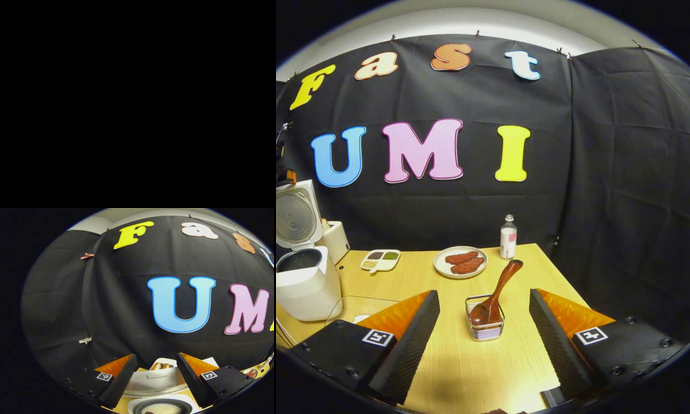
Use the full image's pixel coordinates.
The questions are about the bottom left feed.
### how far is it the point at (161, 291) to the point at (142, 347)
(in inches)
14.7 inches

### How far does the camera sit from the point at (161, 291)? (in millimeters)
423 millimeters

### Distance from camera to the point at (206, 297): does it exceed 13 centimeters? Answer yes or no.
yes

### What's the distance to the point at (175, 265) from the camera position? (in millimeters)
368 millimeters

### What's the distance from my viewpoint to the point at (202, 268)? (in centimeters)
30.5 centimeters

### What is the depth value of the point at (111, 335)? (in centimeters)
58.8 centimeters

